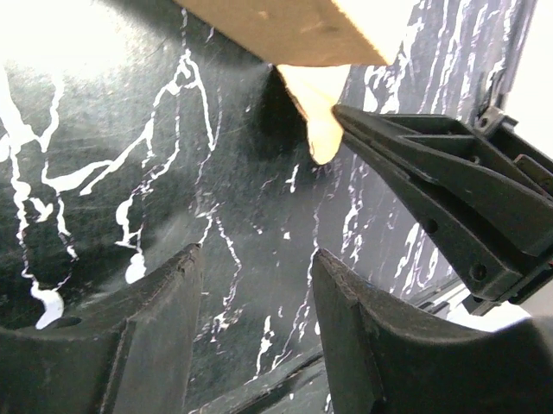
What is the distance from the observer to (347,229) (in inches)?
11.04

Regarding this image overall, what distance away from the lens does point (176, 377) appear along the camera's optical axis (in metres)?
0.104

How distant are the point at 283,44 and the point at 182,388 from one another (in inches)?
5.08

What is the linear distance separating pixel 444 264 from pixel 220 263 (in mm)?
432

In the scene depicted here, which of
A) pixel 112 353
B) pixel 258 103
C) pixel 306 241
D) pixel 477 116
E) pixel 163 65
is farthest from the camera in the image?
pixel 477 116

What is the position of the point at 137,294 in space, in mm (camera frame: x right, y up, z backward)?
(-35, -22, -92)

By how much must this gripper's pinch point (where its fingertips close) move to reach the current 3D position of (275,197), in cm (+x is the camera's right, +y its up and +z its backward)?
(0.7, 2.4, -5.7)

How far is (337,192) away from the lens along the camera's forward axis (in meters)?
0.254

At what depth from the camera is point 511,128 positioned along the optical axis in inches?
8.65

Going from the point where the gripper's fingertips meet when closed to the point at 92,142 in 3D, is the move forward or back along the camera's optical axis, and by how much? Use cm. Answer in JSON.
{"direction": "back", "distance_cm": 2.5}

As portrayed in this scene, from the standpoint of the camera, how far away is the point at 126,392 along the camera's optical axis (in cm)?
6.5

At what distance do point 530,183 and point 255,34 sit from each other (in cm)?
14.3

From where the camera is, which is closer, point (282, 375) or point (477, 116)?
point (282, 375)

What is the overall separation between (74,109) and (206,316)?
4.64 inches

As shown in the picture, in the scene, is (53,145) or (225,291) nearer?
(53,145)

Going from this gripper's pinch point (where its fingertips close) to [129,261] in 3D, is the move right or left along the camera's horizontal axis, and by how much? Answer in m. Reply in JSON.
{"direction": "left", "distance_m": 0.051}

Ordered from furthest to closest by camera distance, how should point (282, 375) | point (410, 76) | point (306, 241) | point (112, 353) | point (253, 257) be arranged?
point (410, 76), point (282, 375), point (306, 241), point (253, 257), point (112, 353)

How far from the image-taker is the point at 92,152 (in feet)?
0.410

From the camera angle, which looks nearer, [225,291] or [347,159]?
[225,291]

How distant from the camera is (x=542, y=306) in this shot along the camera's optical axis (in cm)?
17.4

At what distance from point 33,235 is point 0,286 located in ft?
0.061

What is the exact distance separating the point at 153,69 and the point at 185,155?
0.118ft

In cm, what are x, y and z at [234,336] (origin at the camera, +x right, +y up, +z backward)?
(-2.4, -7.4, -21.1)

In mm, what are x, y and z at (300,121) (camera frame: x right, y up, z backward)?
(13, 47, -205)

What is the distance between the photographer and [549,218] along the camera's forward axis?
15.9 centimetres

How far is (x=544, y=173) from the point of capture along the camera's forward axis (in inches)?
7.12

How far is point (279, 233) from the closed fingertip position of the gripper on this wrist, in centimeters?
7.0
